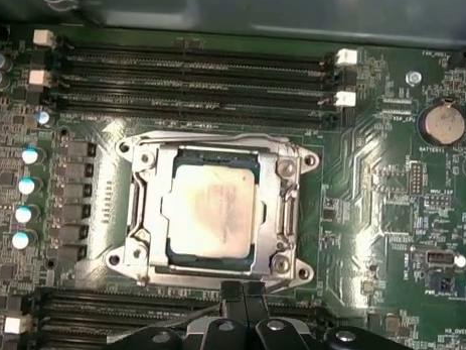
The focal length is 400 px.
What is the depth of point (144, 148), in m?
0.198
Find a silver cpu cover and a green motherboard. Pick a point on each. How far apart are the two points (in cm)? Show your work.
Silver cpu cover: pixel (213, 206), depth ≈ 19.2 cm
Green motherboard: pixel (399, 234), depth ≈ 19.9 cm
Gap in the image plane ≈ 9.4 cm
Depth gap = 19.9 - 19.2 = 0.7 cm
Distance = √(gap in the image plane² + depth gap²) = √(9.4² + 0.7²) = 9.4 cm
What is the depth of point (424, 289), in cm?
19.6
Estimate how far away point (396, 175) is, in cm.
20.2
